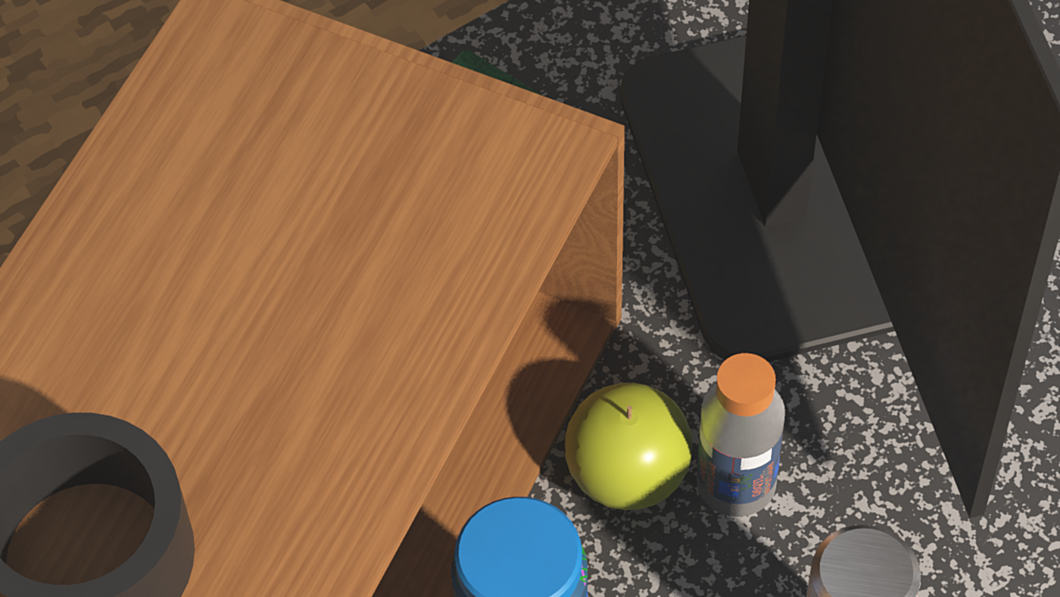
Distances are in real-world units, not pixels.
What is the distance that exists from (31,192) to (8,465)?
1181mm

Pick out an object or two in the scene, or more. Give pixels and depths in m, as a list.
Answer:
- bottle (740, 437): 1.374 m

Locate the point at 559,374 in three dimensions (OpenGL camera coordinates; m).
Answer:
(0.016, -0.043, -1.485)

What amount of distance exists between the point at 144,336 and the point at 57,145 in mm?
1124

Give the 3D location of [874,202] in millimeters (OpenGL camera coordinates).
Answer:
(180, 50, -1381)

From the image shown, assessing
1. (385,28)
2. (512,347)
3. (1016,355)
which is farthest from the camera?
(385,28)

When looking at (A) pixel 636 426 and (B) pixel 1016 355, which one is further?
(A) pixel 636 426

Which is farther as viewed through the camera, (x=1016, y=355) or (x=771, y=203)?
(x=771, y=203)

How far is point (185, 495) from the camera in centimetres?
124.6

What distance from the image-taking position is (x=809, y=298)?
1505 mm

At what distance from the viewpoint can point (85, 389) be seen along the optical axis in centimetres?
127.8

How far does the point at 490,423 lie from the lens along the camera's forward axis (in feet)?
4.820

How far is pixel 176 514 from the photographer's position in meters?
1.187

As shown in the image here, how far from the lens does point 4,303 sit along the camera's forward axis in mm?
1305

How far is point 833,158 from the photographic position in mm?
1445

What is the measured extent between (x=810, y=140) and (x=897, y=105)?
6.85 inches

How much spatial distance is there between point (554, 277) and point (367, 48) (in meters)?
0.190

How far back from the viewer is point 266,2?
1.400 m
